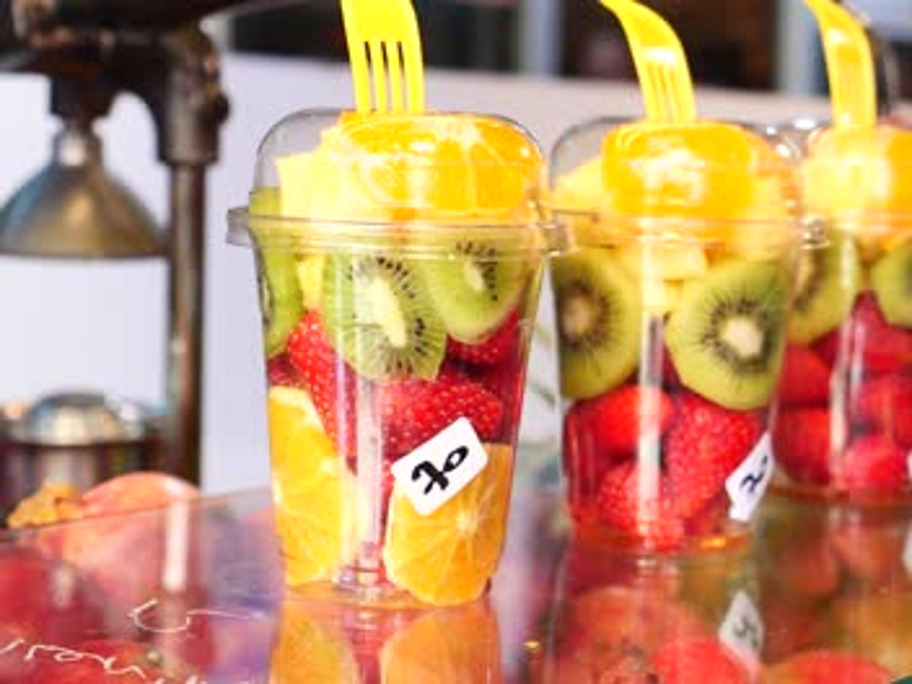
Query: Which of the two, the orange fruit located at [441, 164] or the fruit salad cup located at [392, 345], is bigger when measured along its longest axis? Reply in plain English.
Result: That's the fruit salad cup.
Query: Not the length, the width: how wide is the fruit salad cup located at [392, 345]? Reply in plain English.
Result: 8.1 cm, roughly.
Query: In the real world, how long is the strawberry located at [327, 382]? Reply in plain English.
Result: 4.5 cm or so.
Query: Sanity check: how long is the kiwi slice located at [275, 275] really? Reply in plain English.
Result: That's around 5.2 cm.
